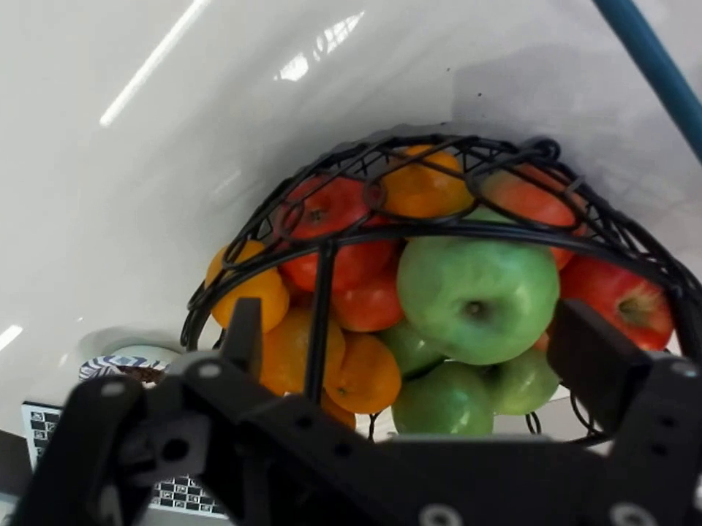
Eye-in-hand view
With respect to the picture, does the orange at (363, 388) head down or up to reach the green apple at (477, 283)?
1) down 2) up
2
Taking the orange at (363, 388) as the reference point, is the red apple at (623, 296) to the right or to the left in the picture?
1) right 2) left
1
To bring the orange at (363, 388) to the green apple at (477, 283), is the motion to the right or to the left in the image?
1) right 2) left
1
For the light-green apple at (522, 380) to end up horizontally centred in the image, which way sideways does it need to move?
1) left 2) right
1
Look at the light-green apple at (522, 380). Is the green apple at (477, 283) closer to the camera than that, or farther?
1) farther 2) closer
2
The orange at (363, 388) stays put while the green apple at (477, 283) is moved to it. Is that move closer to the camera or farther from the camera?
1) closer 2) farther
2
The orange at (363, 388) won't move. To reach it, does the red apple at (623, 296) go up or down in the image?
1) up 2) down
2
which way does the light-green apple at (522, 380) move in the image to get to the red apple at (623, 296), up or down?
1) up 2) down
1
